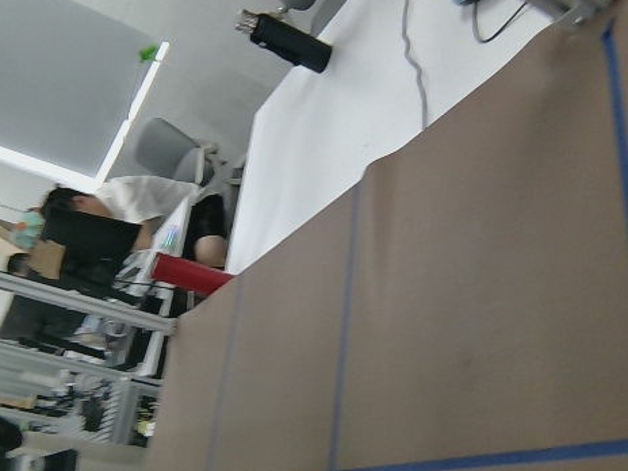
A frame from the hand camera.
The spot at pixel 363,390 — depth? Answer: Approximately 71.7 cm.
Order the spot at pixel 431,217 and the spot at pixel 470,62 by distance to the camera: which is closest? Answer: It's the spot at pixel 431,217.
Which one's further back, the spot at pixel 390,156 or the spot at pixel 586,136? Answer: My answer is the spot at pixel 390,156.
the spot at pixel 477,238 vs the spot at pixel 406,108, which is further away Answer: That would be the spot at pixel 406,108.
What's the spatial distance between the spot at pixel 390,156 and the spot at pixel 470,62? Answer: Estimated: 22.7 cm.
